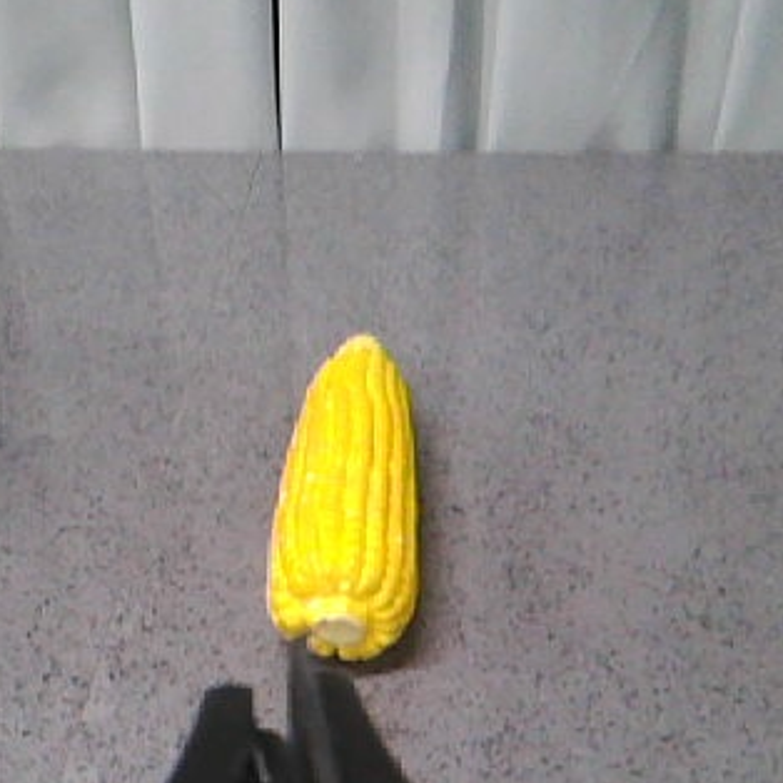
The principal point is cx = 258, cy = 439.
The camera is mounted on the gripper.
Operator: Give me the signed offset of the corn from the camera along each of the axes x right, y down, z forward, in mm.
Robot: (27, 46, 399)
